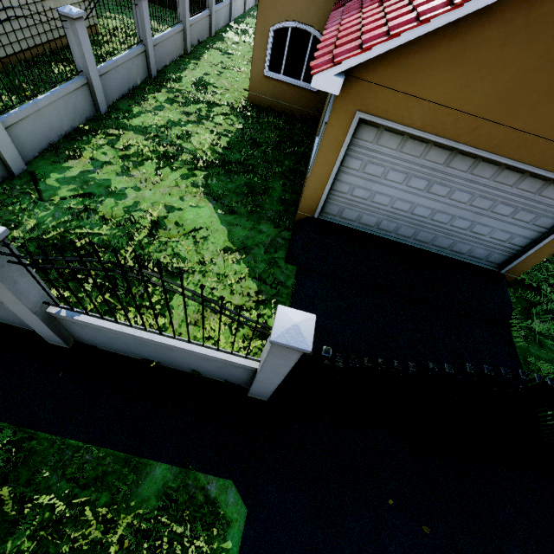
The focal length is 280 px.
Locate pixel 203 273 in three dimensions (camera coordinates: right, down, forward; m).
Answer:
(-1.56, -0.08, 5.89)

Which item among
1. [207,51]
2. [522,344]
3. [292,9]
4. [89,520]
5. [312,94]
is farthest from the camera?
[207,51]

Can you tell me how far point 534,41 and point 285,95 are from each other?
8091mm

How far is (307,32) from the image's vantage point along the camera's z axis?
8922mm

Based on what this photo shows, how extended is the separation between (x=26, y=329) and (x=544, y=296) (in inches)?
471

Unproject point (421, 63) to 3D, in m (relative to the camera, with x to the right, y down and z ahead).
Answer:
(2.26, -3.34, 4.34)

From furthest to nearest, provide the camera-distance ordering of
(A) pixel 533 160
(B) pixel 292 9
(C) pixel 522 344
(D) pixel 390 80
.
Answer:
1. (B) pixel 292 9
2. (C) pixel 522 344
3. (A) pixel 533 160
4. (D) pixel 390 80

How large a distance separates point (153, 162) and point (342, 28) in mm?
5429

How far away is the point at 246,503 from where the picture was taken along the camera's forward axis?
3.91 m

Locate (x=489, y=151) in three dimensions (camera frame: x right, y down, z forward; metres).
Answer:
(3.92, -2.32, 5.11)

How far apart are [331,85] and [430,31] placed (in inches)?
58.9

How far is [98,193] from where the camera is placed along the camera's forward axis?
654cm

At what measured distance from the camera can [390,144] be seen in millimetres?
5461

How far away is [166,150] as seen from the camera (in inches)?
315

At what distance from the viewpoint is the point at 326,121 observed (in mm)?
5730

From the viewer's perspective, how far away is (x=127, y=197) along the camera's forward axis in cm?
664

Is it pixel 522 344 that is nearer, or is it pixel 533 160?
pixel 533 160

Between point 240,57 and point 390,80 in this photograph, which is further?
point 240,57

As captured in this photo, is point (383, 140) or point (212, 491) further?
point (383, 140)

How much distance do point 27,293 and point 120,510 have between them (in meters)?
3.04

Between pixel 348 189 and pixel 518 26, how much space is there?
338cm

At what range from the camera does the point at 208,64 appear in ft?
40.1

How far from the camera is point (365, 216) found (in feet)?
22.5
